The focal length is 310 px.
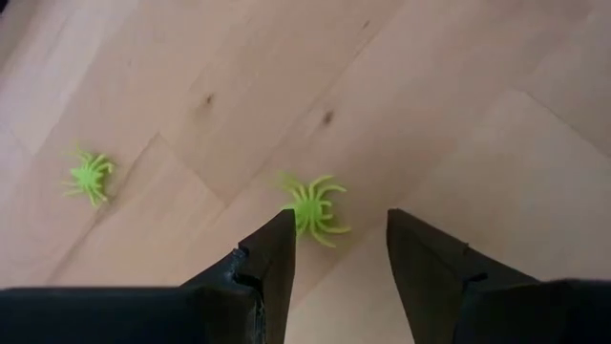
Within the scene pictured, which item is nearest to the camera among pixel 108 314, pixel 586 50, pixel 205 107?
pixel 108 314

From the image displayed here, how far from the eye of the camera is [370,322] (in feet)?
0.364

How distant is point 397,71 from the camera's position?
0.109 m

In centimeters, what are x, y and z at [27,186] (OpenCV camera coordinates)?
(-14.2, 0.6, 15.5)

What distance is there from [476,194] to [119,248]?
149mm

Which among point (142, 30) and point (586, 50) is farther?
point (142, 30)

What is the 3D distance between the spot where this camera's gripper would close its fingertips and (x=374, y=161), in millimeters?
28

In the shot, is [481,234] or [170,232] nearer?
[481,234]

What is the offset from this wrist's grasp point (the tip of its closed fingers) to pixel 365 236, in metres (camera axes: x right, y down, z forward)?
(0.010, 0.003, 0.002)

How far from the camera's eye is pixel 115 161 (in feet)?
0.461

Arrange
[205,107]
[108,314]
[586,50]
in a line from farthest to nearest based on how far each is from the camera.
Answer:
[205,107] → [586,50] → [108,314]

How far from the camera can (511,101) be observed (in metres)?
0.100

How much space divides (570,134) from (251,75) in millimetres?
111

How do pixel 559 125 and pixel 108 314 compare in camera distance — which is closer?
pixel 108 314

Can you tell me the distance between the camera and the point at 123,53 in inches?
5.49

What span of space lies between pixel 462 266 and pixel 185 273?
110 mm

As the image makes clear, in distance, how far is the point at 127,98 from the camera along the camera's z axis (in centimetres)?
13.9

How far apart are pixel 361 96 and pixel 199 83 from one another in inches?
2.68

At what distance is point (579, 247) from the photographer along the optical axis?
95 millimetres

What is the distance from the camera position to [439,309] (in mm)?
69

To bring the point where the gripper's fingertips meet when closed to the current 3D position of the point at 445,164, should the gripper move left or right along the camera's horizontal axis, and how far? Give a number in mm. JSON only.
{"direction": "right", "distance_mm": 37}

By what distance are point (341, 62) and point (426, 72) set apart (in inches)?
1.19

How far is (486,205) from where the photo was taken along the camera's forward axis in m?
0.101

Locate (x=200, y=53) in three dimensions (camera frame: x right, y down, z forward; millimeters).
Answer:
(-45, -51, 129)

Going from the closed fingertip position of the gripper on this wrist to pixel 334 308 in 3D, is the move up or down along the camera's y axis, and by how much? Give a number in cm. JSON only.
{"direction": "down", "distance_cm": 3.0}

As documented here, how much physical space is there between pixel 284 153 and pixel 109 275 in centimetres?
10.2

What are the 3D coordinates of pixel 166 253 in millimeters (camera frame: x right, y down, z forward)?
(-61, 34, 133)
